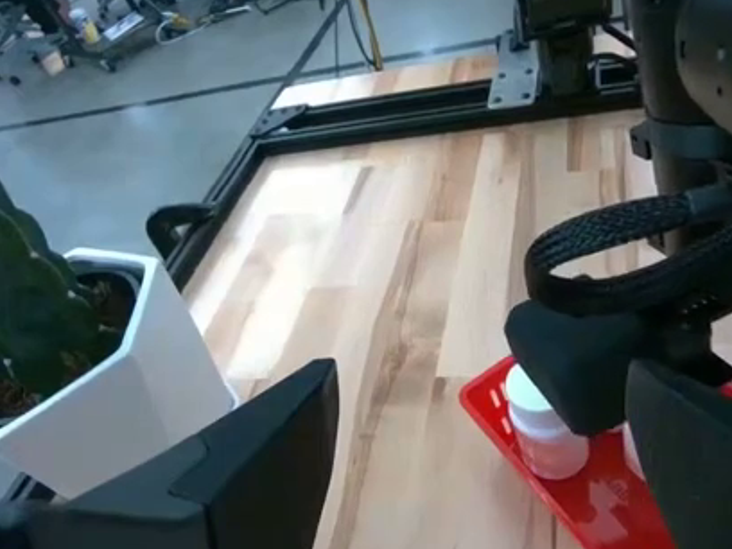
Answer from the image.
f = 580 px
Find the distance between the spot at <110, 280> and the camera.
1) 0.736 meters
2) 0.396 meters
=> 2) 0.396 meters
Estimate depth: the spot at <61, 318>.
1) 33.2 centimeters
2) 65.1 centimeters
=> 1) 33.2 centimeters
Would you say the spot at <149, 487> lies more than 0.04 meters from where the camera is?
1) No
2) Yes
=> 2) Yes
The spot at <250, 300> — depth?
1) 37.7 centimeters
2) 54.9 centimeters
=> 2) 54.9 centimeters
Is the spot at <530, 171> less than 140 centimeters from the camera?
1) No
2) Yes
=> 2) Yes
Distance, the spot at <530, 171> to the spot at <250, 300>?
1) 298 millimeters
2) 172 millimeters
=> 1) 298 millimeters
